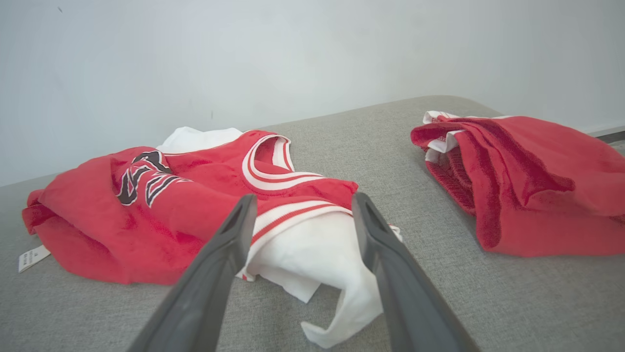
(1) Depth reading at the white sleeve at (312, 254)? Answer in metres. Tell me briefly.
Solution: 0.131 m from the camera.
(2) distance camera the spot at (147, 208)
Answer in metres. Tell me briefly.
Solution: Roughly 0.201 m.
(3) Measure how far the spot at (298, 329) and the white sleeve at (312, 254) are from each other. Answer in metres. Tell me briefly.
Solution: Around 0.050 m, point to point.
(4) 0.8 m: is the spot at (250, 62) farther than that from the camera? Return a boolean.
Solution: false
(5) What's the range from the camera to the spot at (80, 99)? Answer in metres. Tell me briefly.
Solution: Roughly 0.469 m.
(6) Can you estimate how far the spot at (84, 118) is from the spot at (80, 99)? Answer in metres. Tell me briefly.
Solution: ~0.039 m
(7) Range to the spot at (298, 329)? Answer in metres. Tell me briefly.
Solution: 0.141 m.
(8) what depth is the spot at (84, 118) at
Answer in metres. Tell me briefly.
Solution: Approximately 0.488 m.
